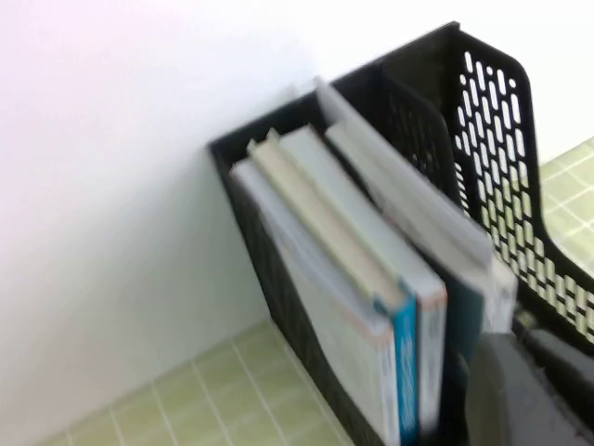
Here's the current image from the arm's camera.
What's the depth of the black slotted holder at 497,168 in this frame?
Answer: 556 mm
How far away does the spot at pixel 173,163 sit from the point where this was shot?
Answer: 481 mm
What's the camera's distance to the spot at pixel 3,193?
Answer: 423 mm
